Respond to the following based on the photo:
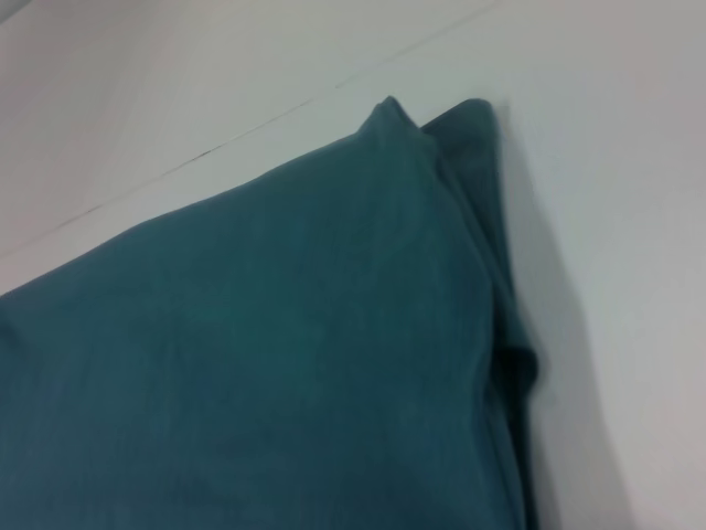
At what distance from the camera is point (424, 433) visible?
0.248m

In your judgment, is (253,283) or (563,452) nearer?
(563,452)

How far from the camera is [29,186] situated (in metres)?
0.623

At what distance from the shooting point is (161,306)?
387 mm

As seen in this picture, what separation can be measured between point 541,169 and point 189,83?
358 millimetres

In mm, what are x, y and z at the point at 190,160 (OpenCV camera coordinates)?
(-121, -77, 481)

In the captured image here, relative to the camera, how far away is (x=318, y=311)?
1.025ft

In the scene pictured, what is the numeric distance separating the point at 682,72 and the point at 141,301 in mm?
308

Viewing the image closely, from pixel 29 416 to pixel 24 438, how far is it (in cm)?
1.5

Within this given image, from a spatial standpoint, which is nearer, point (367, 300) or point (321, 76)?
point (367, 300)

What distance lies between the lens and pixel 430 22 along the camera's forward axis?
16.09 inches

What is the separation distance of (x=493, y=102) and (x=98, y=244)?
0.302 m

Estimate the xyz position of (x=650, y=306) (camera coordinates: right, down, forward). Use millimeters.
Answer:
(101, 13, 234)

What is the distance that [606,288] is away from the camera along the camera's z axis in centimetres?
24.6

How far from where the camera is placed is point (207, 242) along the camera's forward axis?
395 mm

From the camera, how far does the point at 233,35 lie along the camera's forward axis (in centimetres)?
55.9

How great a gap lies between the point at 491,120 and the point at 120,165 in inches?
13.37

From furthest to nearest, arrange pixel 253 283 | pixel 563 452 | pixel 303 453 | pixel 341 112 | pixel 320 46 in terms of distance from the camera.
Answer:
pixel 320 46 > pixel 341 112 > pixel 253 283 > pixel 303 453 > pixel 563 452

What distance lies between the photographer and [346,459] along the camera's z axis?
0.858 feet

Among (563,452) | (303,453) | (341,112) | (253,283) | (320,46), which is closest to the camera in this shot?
(563,452)

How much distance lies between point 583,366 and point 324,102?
25.7 centimetres

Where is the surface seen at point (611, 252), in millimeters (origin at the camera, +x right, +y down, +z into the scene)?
(95, -6, 254)
